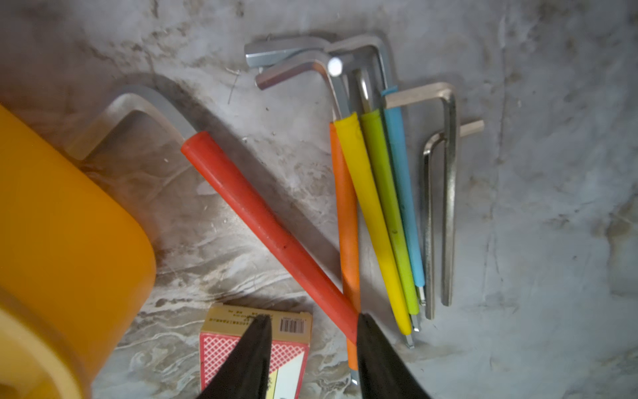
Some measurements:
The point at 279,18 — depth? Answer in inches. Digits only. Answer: 3.6
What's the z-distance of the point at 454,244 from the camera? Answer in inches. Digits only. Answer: 5.2
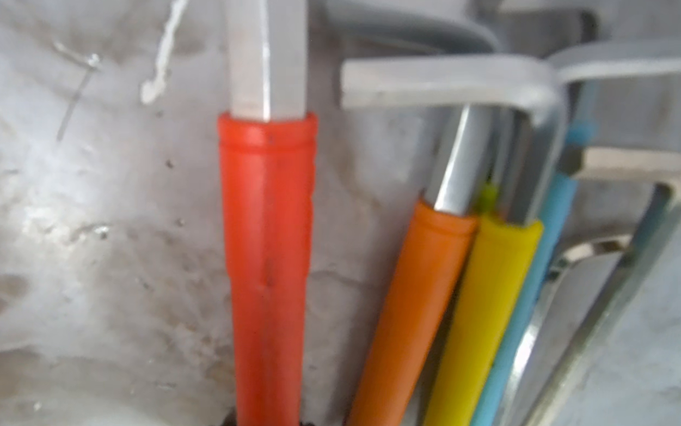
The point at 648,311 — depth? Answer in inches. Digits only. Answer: 4.6
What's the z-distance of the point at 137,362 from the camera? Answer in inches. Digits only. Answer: 2.8
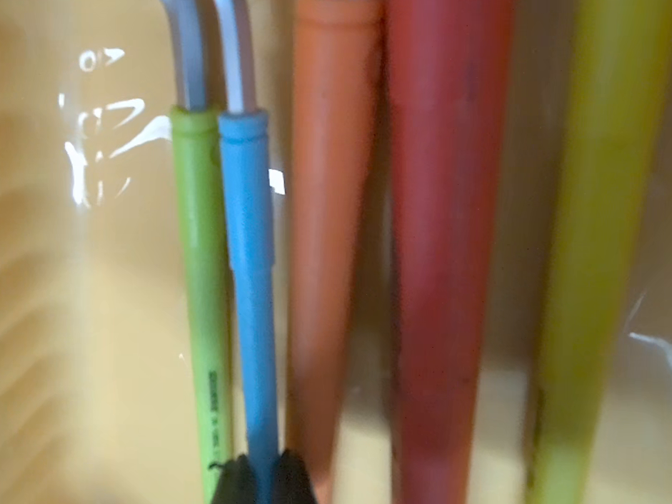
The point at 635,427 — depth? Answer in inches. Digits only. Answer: 3.4
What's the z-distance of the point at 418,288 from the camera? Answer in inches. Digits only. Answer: 2.7
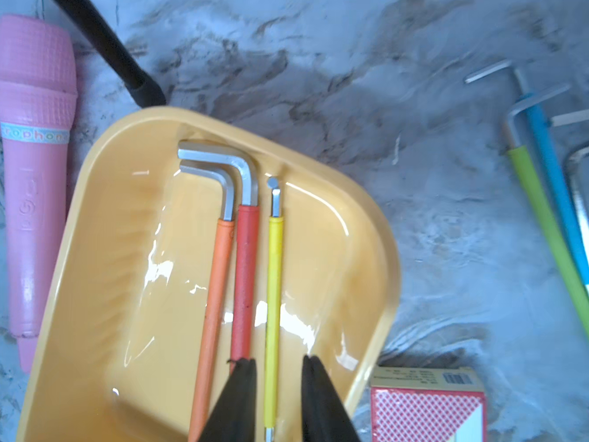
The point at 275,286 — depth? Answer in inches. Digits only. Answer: 7.8
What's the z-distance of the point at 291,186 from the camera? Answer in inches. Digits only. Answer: 7.6
